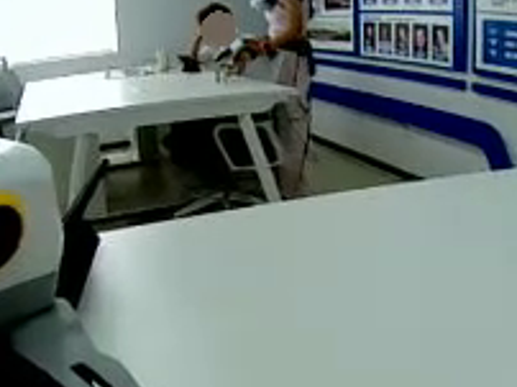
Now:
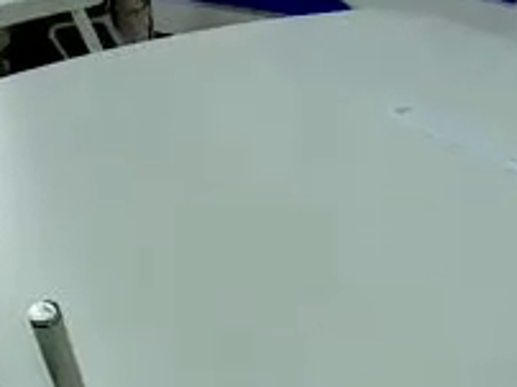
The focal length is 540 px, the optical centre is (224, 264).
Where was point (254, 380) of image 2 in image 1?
out of view
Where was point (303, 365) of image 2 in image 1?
out of view
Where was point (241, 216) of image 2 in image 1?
out of view
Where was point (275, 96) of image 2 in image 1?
[472, 289]
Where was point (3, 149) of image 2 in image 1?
[236, 315]
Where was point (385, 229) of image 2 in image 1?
out of view
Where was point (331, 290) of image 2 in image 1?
out of view
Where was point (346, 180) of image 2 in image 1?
out of view
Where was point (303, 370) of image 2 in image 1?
out of view
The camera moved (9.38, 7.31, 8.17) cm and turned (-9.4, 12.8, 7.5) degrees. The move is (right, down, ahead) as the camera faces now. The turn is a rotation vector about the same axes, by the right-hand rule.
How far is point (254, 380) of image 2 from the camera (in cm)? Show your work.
Match in image 1: out of view, so can't triangulate
Depth by eye: about 22.3 cm
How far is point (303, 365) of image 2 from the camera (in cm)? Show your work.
Match in image 1: out of view, so can't triangulate
Depth by eye: about 22.9 cm
